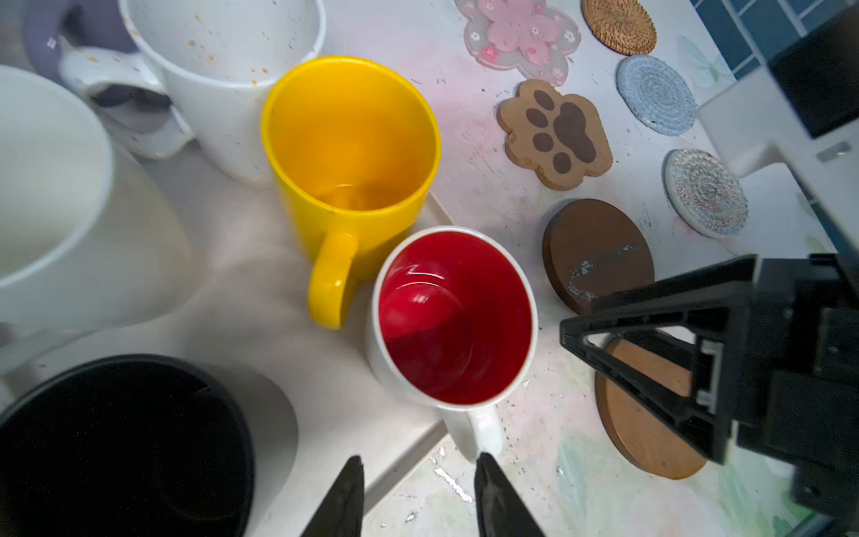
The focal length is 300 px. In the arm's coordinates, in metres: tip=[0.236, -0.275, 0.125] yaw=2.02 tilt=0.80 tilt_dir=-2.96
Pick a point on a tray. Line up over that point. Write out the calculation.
Tray: pixel (243, 321)
Spot straight below the gripper: (375, 418)
Offset right in the image: about -0.089 m
Offset up in the image: about 0.057 m
Image right, in the arm's axes = (cos(yaw), sin(yaw)) = (cos(2.02), sin(2.02)) = (-0.434, 0.901)
Image up, in the arm's axes = (-sin(yaw), cos(yaw)) = (-0.901, -0.434)
Move = offset right * image right + offset up * image up = -0.089 * (-0.434, 0.901) + 0.057 * (-0.901, -0.434) = (-0.013, -0.105) m
Goal = tip + move = (0.236, -0.275) + (-0.013, -0.105) = (0.223, -0.380) m
Length of the move = sqrt((-0.013)^2 + (-0.105)^2) = 0.106 m
Lined up already (within 0.02 m)? 0.106 >= 0.02, so no
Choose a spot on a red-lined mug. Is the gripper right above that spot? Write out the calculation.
Red-lined mug: pixel (451, 321)
Spot straight below the gripper: (375, 418)
Offset right in the image: about 0.046 m
Offset up in the image: about 0.058 m
Image right, in the arm's axes = (cos(yaw), sin(yaw)) = (cos(2.02), sin(2.02)) = (-0.434, 0.901)
Image up, in the arm's axes = (-sin(yaw), cos(yaw)) = (-0.901, -0.434)
Move = offset right * image right + offset up * image up = 0.046 * (-0.434, 0.901) + 0.058 * (-0.901, -0.434) = (-0.072, 0.016) m
Goal = tip + move = (0.236, -0.275) + (-0.072, 0.016) = (0.164, -0.259) m
Length of the move = sqrt((-0.072)^2 + 0.016^2) = 0.074 m
Lined up (within 0.02 m)? 0.074 >= 0.02, so no
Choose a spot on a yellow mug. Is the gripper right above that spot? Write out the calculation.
Yellow mug: pixel (350, 127)
Spot straight below the gripper: (375, 418)
Offset right in the image: about -0.030 m
Offset up in the image: about 0.157 m
Image right, in the arm's axes = (cos(yaw), sin(yaw)) = (cos(2.02), sin(2.02)) = (-0.434, 0.901)
Image up, in the arm's axes = (-sin(yaw), cos(yaw)) = (-0.901, -0.434)
Move = offset right * image right + offset up * image up = -0.030 * (-0.434, 0.901) + 0.157 * (-0.901, -0.434) = (-0.128, -0.095) m
Goal = tip + move = (0.236, -0.275) + (-0.128, -0.095) = (0.108, -0.370) m
Length of the move = sqrt((-0.128)^2 + (-0.095)^2) = 0.159 m
Lined up (within 0.02 m)? 0.159 >= 0.02, so no
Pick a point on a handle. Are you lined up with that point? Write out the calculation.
Handle: pixel (332, 286)
Spot straight below the gripper: (375, 418)
Offset right in the image: about -0.032 m
Offset up in the image: about 0.060 m
Image right, in the arm's axes = (cos(yaw), sin(yaw)) = (cos(2.02), sin(2.02)) = (-0.434, 0.901)
Image up, in the arm's axes = (-sin(yaw), cos(yaw)) = (-0.901, -0.434)
Move = offset right * image right + offset up * image up = -0.032 * (-0.434, 0.901) + 0.060 * (-0.901, -0.434) = (-0.040, -0.055) m
Goal = tip + move = (0.236, -0.275) + (-0.040, -0.055) = (0.196, -0.330) m
Length of the move = sqrt((-0.040)^2 + (-0.055)^2) = 0.068 m
Lined up (within 0.02 m)? 0.068 >= 0.02, so no
